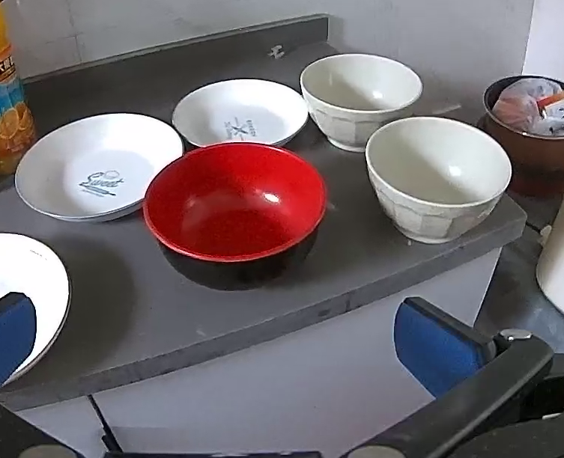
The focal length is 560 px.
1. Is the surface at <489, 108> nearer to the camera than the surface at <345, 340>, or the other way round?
The surface at <345, 340>.
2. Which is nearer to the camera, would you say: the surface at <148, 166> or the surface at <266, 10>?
The surface at <148, 166>.
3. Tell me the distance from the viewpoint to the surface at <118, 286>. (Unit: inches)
~21.0 inches.
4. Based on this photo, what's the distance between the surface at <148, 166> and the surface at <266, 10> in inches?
~14.7 inches.
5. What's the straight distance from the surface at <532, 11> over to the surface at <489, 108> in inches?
~13.1 inches.
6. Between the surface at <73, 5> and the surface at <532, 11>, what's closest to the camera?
The surface at <73, 5>.
